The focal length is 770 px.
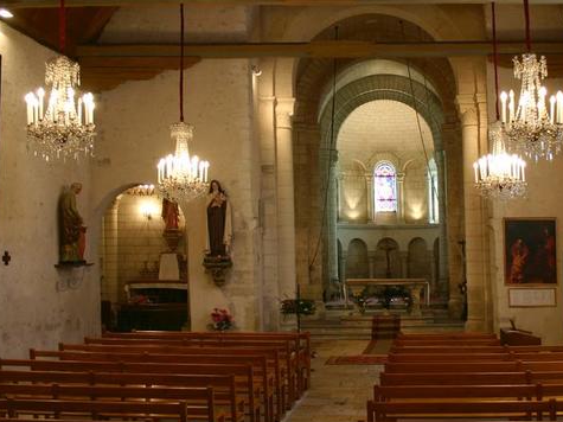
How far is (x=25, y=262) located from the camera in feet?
39.3

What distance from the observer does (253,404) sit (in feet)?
25.1

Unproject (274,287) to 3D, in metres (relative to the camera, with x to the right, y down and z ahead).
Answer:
(-0.14, 1.62, 16.49)

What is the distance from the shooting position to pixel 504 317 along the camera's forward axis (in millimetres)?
14020

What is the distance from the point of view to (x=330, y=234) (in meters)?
24.3

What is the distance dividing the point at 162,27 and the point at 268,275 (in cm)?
552

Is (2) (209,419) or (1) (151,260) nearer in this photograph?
(2) (209,419)

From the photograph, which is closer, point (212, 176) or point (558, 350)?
point (558, 350)

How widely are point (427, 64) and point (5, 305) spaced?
13.4m

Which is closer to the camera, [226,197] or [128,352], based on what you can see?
[128,352]

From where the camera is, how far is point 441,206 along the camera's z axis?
24022 mm

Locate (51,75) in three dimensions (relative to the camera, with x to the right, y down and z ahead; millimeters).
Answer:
(-2378, -1414, 8179)

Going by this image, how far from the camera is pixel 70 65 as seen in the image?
27.1 ft

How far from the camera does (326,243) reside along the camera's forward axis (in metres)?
23.6

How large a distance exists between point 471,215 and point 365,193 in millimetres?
12636

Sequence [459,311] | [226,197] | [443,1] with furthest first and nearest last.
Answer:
[459,311] > [226,197] > [443,1]

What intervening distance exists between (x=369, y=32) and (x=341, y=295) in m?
8.12

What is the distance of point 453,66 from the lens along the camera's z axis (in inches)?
656

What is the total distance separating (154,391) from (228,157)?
26.5ft

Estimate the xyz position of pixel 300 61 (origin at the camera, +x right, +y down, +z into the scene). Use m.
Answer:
(0.48, -3.81, 19.46)

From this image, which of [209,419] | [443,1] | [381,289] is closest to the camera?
[209,419]

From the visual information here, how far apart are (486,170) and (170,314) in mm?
8927

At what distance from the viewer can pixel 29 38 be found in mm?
12392
